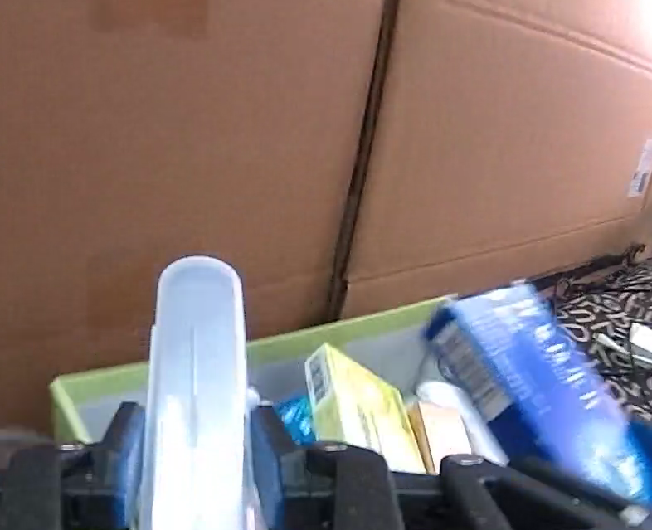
Q1. Along the viewing direction, how far away is the tall brown cardboard wall at (26, 104) (cm)? Reply in plain English.
A1. Around 24.9 centimeters.

Q2. The yellow packet at (349, 402) — depth (cm)? Reply in plain English.
A2. 32.7 centimeters or so.

Q3. Checking: how far is the open light-green cardboard box at (93, 396) from my camera right now (cm)? Reply in plain English.
A3. Looks like 30.1 centimeters.

Q4. How far into the scene is point (36, 508), counting from the camera (cm)? Reply in plain English.
A4. Point (36, 508) sits about 7.4 centimeters away.

